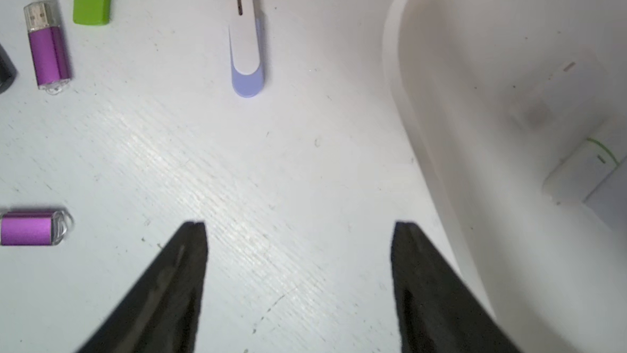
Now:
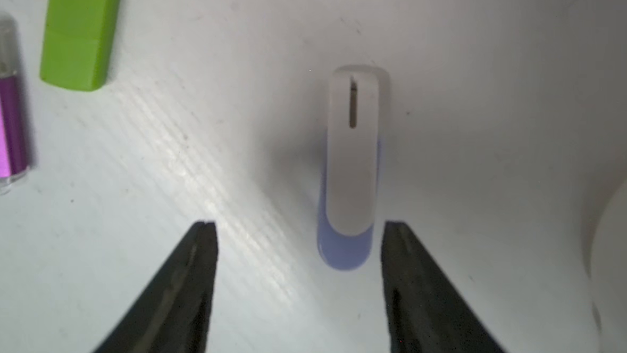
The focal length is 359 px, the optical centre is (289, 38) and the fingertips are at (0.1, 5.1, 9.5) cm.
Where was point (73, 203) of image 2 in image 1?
[96, 95]
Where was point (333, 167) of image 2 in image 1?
[234, 38]
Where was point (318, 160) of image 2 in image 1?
[227, 38]
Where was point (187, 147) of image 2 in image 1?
[157, 50]
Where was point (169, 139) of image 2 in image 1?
[146, 47]
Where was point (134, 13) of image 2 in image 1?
out of view
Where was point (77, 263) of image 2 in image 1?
[100, 132]
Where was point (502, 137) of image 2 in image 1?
[327, 9]
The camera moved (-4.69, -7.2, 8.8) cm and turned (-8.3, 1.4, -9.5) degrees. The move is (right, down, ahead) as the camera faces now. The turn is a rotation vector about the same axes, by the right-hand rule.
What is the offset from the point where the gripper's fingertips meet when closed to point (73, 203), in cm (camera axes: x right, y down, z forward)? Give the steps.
In image 1: (96, 95)
Lens distortion: small
With the camera's turn undone = (96, 95) rotated by (8.3, -1.4, 9.5) degrees = (83, 10)
Parallax in y = 10 - 203 = -193 px
Pixels from centre = 10 - 38 = -28 px
Depth = (focal length * move down - pixels from centre * move ahead) / parallax = (359 * (-7.2) - (-28) * 8.8) / (-193) = (-2584.8 - (-246.4)) / (-193) = -2338.4 / (-193) = 12.1 cm
Right of the camera ~ -7.3 cm
Down from the camera ~ 5.2 cm
From the fingertips = (right, down, depth) - fingertips = (-7.3, 5.2, 12.1) - (0.1, 5.1, 9.5) = (-7.4, 0.1, 2.6) cm
If I closed now, would that point be between the fingertips? no
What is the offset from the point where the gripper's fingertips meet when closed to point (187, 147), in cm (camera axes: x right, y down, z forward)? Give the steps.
In image 1: (157, 50)
Lens distortion: small
With the camera's turn undone = (157, 50) rotated by (8.3, -1.4, 9.5) degrees = (150, -25)
Parallax in y = -25 - 147 = -172 px
Pixels from centre = -25 - 38 = -63 px
Depth = (focal length * move down - pixels from centre * move ahead) / parallax = (359 * (-7.2) - (-63) * 8.8) / (-172) = (-2584.8 - (-554.4)) / (-172) = -2030.4 / (-172) = 11.8 cm
Right of the camera ~ -3.4 cm
Down from the camera ~ 3.4 cm
From the fingertips = (right, down, depth) - fingertips = (-3.4, 3.4, 11.8) - (0.1, 5.1, 9.5) = (-3.5, -1.7, 2.3) cm
If I closed now, would that point be between the fingertips? no
